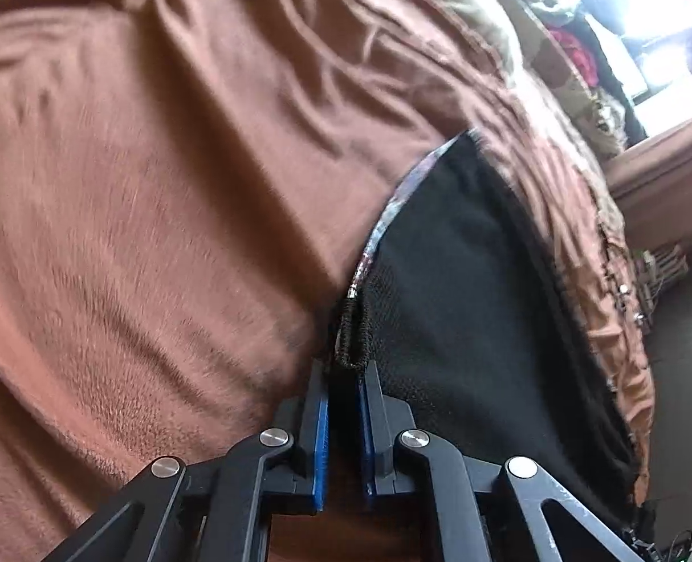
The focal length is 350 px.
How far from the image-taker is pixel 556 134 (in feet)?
2.337

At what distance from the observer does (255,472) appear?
6.3cm

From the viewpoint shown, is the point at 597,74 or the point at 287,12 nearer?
the point at 287,12

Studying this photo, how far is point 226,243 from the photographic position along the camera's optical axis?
150 mm

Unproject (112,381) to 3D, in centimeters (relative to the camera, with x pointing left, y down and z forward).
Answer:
(8.1, 3.5, 9.9)

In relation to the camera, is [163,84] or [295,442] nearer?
[295,442]

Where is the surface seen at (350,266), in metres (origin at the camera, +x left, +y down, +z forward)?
(-0.002, -0.008, 0.185)

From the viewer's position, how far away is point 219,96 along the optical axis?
0.531ft

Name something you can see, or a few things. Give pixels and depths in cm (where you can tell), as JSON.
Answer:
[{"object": "black pants", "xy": [473, 281]}, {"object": "brown bed blanket", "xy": [120, 201], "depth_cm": 12.4}]

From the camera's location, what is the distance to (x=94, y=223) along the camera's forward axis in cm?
11.4

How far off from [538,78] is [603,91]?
18.37 inches

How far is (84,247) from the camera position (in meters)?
0.109

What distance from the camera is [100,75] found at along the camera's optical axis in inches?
5.10

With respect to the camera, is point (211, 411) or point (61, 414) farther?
point (211, 411)

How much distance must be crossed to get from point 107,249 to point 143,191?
3.2 cm

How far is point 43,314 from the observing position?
0.296 ft

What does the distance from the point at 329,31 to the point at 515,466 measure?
12.52 inches

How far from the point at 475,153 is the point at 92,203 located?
0.307m
